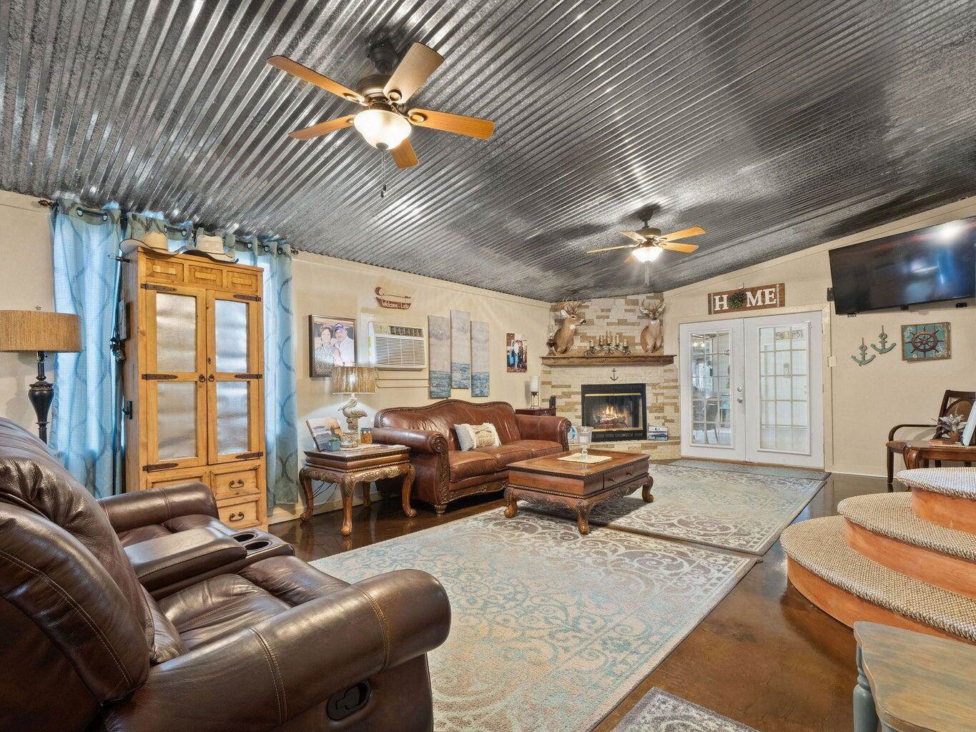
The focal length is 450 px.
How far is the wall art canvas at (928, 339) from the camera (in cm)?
495.6
